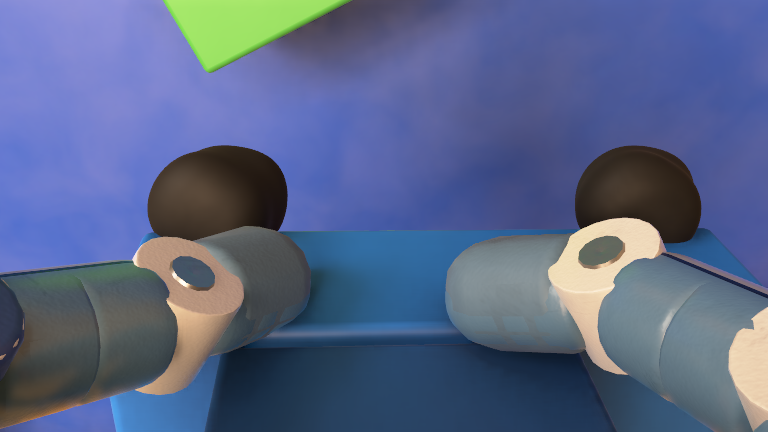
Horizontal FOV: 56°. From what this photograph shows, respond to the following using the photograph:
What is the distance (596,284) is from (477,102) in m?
0.213

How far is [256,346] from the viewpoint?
11.9 cm

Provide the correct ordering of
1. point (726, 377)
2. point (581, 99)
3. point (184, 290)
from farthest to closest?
point (581, 99) > point (184, 290) > point (726, 377)

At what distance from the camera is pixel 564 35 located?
28.7cm

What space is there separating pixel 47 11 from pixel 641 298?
0.929 feet

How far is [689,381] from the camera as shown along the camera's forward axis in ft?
0.265

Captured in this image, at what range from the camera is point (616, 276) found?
9.5 centimetres

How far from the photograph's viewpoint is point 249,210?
5.51 inches

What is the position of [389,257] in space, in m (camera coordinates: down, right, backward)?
(0.008, 0.001, -0.139)

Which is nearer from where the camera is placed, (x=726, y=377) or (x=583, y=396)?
(x=726, y=377)

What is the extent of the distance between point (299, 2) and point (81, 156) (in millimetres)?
155

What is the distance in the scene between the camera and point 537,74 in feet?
0.965

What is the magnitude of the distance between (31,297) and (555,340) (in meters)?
0.070

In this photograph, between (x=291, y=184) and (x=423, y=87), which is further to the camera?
(x=291, y=184)

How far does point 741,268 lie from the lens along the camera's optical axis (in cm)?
13.9

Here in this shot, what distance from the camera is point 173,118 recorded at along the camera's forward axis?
0.312 meters

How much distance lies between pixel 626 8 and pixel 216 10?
0.159 m

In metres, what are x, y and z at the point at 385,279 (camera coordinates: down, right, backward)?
(0.012, 0.000, -0.132)

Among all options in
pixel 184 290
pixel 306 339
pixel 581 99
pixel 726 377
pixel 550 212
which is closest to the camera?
pixel 726 377

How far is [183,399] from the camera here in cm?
12.3

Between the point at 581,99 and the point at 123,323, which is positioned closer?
the point at 123,323

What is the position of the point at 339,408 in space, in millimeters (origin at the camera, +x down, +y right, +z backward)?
(28, -7, -106)

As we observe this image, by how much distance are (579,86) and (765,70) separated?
73 millimetres
